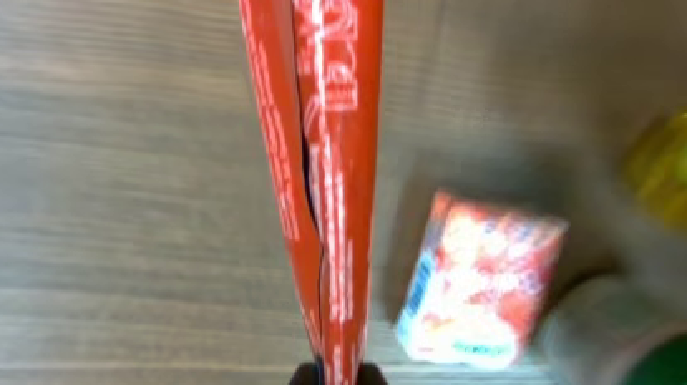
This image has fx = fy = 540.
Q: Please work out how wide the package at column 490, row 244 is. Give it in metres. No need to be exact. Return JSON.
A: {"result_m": 0.06}
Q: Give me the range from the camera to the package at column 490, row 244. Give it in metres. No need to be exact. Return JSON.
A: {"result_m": 0.23}
